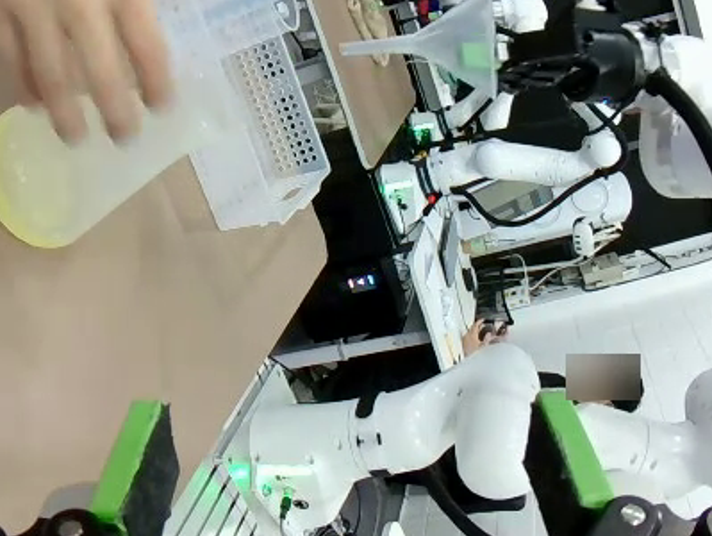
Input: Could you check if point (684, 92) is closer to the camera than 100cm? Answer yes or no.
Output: Yes.
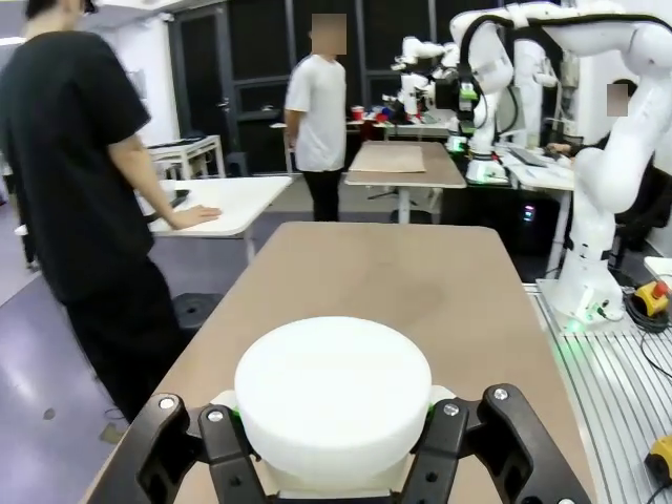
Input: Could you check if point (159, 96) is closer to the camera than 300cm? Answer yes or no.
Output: No.
